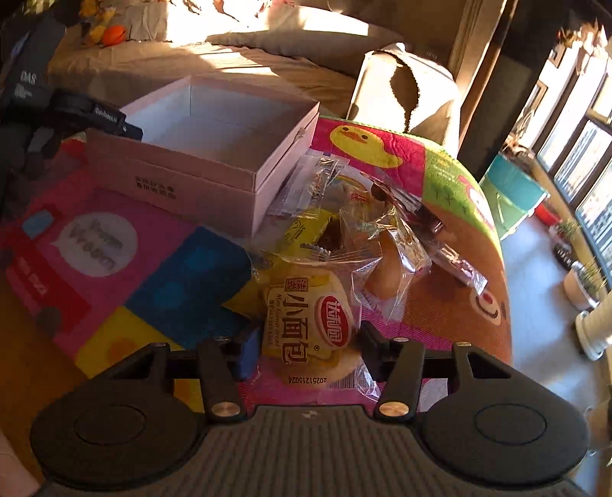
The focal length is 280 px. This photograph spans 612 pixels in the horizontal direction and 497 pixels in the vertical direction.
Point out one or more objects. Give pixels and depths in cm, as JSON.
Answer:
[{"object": "teal bin", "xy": [508, 191], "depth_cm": 105.2}, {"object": "box", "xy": [183, 179], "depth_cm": 21.1}, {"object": "yellow mini bread packet", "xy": [306, 321], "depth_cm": 12.7}, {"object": "play mat", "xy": [153, 275], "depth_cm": 20.0}]

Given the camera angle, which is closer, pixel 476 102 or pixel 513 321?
pixel 476 102

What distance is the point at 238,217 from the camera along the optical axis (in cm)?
22.8

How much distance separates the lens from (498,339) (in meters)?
0.236

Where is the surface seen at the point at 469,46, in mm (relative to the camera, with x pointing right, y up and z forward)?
(566, 748, 677)

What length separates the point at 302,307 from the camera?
0.426 feet

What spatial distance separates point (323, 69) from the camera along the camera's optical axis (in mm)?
1000

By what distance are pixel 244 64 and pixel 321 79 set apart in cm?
29.2

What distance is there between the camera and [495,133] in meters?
0.975

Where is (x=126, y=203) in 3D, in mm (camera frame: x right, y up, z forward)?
(-181, 53, 237)

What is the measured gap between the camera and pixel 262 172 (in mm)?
207

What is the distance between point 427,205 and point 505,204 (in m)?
1.069

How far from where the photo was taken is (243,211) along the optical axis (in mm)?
221

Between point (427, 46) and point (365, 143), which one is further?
point (427, 46)

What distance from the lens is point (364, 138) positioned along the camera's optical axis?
1.446 feet

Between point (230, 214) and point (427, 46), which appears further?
point (427, 46)

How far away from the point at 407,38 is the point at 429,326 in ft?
4.213

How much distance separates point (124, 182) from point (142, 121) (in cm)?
9.9
